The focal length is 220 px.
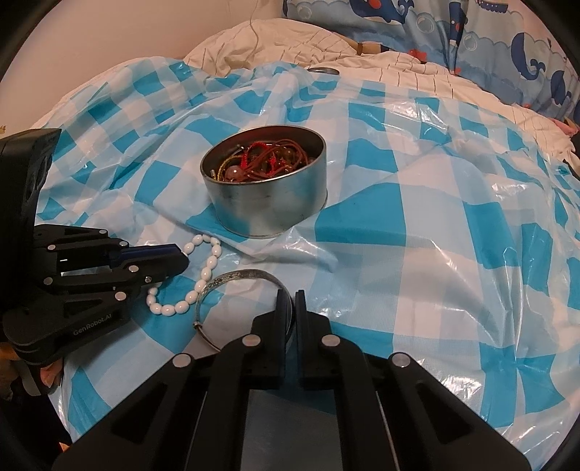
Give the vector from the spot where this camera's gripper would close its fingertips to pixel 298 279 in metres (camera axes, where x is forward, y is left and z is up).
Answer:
(0.010, -0.003, 0.013)

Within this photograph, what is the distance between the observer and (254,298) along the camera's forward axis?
5.32 inches

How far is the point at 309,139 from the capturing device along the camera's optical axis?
0.568 feet

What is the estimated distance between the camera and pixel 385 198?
5.40 inches

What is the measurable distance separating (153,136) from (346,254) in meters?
0.283

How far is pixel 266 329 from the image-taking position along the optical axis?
0.086 meters

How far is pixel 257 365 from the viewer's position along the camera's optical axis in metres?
0.066

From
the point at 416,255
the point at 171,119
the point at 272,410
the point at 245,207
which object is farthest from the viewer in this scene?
the point at 171,119

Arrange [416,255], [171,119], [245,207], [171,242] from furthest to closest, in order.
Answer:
[171,119], [171,242], [245,207], [416,255]

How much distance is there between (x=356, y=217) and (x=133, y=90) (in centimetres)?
47.4

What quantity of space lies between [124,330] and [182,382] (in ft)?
0.308

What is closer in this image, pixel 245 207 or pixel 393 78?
pixel 245 207

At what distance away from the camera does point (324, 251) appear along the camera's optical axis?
0.139 metres

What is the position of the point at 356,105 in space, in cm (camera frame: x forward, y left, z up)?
(27.1, -9.4, 20.0)

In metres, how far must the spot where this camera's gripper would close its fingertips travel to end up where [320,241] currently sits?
0.042

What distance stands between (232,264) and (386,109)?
301 millimetres

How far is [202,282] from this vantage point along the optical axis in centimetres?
14.2

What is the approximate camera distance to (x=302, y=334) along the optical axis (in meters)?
0.083

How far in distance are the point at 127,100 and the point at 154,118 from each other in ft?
0.248

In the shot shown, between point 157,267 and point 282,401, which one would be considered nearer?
point 282,401

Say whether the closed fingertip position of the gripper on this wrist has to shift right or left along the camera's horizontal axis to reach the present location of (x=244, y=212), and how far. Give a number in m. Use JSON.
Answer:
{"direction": "left", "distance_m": 0.032}

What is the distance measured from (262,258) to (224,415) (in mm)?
110

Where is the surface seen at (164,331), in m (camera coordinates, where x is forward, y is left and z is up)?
(0.115, 0.079, -0.055)

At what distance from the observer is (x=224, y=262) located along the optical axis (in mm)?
155

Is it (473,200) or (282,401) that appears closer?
(282,401)

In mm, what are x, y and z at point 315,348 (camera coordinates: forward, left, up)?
(75, -9, -39)

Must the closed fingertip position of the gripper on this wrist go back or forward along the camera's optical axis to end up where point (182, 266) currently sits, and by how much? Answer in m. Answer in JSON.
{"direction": "forward", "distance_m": 0.020}
